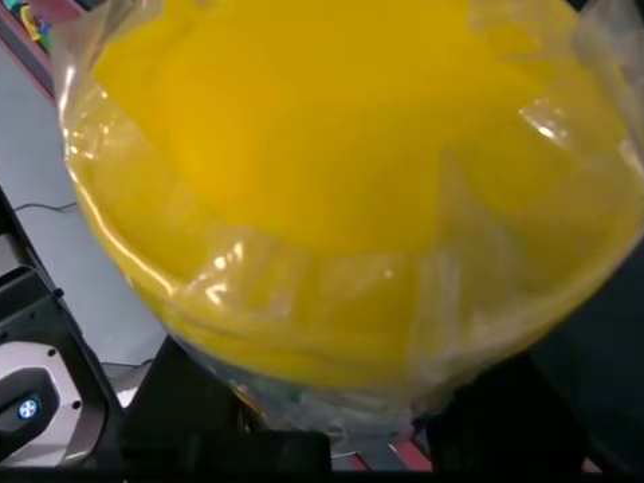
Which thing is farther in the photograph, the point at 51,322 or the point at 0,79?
the point at 0,79

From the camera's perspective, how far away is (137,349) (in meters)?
1.225

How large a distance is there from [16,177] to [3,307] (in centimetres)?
134.5

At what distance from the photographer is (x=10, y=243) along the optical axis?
0.451 m

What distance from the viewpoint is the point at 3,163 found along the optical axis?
5.005 ft

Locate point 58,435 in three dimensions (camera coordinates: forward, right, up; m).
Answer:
(0.384, -0.241, -0.177)

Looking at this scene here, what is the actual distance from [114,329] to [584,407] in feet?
4.216

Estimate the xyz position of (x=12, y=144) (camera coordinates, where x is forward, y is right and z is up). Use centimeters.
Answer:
(156.0, -115.7, 36.4)

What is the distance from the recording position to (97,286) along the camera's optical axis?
4.318ft

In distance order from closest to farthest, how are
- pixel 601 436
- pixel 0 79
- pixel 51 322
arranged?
pixel 601 436
pixel 51 322
pixel 0 79

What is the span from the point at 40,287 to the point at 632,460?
1.643 ft

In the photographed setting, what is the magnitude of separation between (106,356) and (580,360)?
127.3 cm

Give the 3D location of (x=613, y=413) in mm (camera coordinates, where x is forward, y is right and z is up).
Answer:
(217, 136, -81)

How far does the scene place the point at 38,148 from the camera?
1.541m

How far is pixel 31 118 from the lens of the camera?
1602 millimetres

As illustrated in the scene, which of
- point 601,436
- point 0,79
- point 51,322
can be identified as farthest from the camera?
point 0,79

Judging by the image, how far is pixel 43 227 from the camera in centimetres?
141.5

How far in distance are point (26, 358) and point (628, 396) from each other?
476mm

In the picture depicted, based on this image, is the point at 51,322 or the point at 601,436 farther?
the point at 51,322

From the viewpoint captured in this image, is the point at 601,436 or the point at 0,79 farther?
the point at 0,79

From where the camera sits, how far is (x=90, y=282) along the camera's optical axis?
1324mm

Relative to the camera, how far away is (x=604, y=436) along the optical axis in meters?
0.213
